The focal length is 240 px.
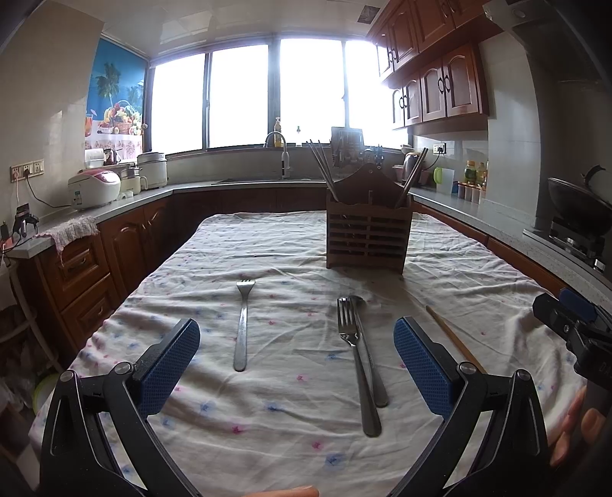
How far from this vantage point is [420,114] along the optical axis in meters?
1.26

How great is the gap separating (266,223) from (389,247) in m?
0.40

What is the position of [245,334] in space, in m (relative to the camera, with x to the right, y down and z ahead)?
(-0.056, 0.095, 0.253)

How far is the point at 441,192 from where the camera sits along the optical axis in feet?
4.09

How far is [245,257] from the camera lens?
1.506 feet

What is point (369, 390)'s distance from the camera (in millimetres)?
178

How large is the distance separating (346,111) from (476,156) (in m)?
1.26

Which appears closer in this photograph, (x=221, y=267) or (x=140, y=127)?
(x=221, y=267)

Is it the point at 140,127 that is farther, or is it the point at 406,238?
the point at 140,127

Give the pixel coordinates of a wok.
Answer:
(578, 207)

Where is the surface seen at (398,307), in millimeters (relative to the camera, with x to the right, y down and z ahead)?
(143, 77, 296)

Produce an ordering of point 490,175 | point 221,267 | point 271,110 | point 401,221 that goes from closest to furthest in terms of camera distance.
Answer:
1. point 401,221
2. point 221,267
3. point 490,175
4. point 271,110

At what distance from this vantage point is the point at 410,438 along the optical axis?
123 millimetres

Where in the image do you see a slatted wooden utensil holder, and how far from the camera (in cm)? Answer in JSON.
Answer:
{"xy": [368, 237], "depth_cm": 38.5}

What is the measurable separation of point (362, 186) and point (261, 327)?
30.4 cm

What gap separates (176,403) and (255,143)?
219.4 cm

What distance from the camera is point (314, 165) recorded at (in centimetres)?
187.7

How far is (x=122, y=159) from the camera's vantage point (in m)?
1.58

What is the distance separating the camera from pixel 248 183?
1426 millimetres

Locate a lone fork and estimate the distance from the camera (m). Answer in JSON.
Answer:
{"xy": [242, 325], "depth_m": 0.268}

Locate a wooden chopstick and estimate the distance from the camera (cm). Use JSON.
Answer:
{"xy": [453, 338], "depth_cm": 22.3}

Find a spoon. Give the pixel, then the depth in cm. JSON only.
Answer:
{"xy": [367, 356], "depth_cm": 21.8}
